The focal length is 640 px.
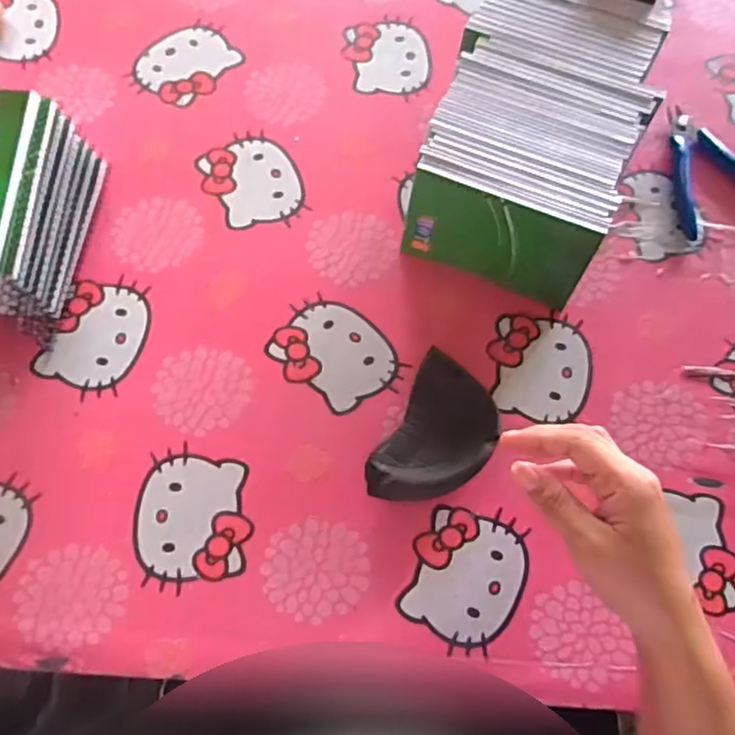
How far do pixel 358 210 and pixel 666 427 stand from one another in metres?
0.277

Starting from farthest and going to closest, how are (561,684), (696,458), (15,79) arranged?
(15,79)
(696,458)
(561,684)

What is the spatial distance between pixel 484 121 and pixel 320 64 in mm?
185

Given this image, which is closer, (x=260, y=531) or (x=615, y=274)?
(x=260, y=531)

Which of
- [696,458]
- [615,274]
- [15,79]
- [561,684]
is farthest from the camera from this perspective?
[15,79]

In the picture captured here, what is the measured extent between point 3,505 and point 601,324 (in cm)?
42.8

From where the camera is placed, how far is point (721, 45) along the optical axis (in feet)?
1.822

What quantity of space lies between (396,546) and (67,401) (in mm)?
244

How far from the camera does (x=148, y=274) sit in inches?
18.80

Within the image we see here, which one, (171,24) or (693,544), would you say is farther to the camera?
(171,24)

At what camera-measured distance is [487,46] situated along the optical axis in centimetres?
45.6

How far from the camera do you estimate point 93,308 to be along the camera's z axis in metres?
0.468

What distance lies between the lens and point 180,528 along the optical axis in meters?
0.420

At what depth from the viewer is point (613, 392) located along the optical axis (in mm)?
451

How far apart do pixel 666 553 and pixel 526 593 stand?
0.366 feet

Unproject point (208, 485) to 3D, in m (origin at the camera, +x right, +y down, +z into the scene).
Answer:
(-0.105, 0.078, 0.429)

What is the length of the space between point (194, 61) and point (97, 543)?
393mm

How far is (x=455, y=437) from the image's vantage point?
1.361ft

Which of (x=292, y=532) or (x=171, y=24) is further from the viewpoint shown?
(x=171, y=24)

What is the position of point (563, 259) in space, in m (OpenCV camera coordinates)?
(0.134, -0.074, 0.433)

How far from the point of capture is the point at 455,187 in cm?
42.6

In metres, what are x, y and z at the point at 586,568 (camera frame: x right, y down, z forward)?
(0.115, 0.105, 0.332)

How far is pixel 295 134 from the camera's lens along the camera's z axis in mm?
520
